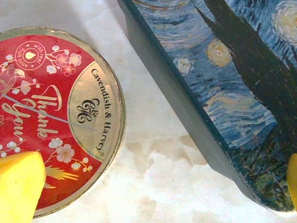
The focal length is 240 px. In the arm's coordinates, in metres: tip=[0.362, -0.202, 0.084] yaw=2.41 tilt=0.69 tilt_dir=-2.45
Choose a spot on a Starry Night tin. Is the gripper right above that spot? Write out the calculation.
Starry Night tin: at (247, 38)
Going straight down, the gripper lands at: (151, 152)
Error right in the image ≈ 0.035 m
Error up in the image ≈ 0.053 m
Image right, in the arm's axes = (cos(yaw), sin(yaw)) = (cos(2.41), sin(2.41)) = (-0.744, 0.668)
Image up, in the arm's axes = (-sin(yaw), cos(yaw)) = (-0.668, -0.744)
Move = error right × image right + error up × image up = 0.035 × (-0.744, 0.668) + 0.053 × (-0.668, -0.744) = (-0.061, -0.016) m
Goal = tip + move = (0.362, -0.202) + (-0.061, -0.016) = (0.301, -0.218) m
Length of the move = √((-0.061)² + (-0.016)²) = 0.063 m
Lined up (within 0.02 m)? 0.063 ≥ 0.02, so no
